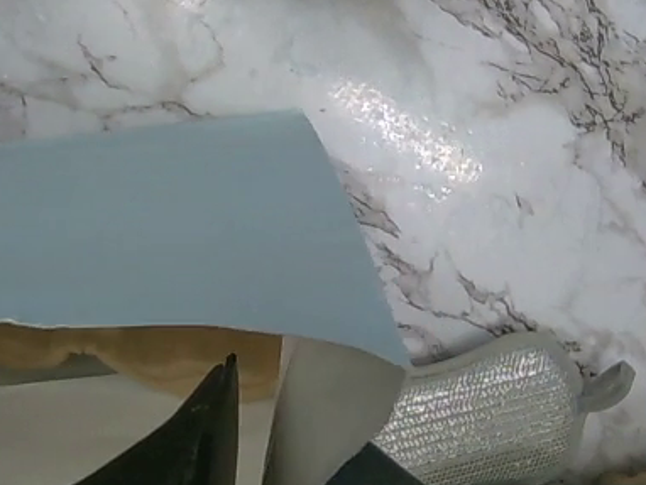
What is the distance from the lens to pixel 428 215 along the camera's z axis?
352mm

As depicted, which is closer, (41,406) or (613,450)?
(41,406)

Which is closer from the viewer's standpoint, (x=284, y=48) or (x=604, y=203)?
(x=284, y=48)

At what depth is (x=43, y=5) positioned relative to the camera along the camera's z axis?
0.316 metres

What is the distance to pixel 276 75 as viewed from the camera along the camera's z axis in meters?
0.332

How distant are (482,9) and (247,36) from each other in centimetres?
11.5

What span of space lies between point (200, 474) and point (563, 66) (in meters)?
0.316

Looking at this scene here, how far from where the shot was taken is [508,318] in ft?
1.201

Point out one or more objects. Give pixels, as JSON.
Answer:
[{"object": "paper wall", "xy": [328, 387]}]

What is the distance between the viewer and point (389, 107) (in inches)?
13.38

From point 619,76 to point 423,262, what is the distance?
135mm

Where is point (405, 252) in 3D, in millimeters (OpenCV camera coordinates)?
(43, 6, 354)

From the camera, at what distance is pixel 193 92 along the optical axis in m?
0.330

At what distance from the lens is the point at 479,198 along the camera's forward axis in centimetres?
35.2

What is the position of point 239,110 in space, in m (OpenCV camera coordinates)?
(-0.042, -0.065, 0.333)

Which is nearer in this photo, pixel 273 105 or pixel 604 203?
pixel 273 105

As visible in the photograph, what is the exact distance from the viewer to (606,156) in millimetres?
354

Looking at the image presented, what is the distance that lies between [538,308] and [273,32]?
20.1 cm
